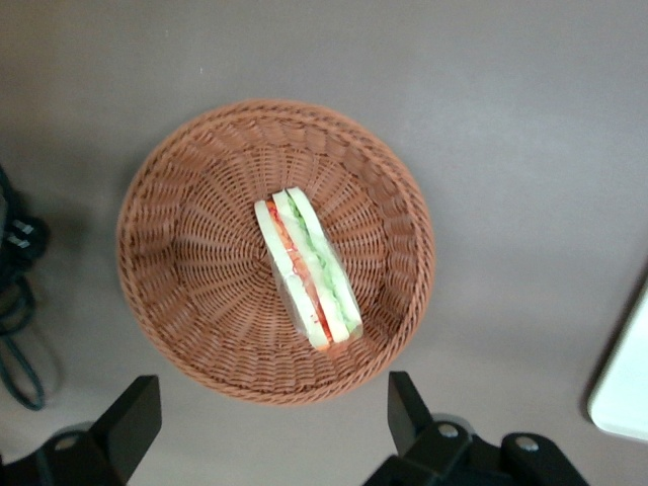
- So how far away from us is the sandwich seen at [309, 267] in this picture?
1) 58cm
2) 32cm
- 2
- Set the gripper width for the basket seen at [182, 304]: how wide is it?
1) 7cm
2) 11cm
3) 18cm
4) 29cm
- 4
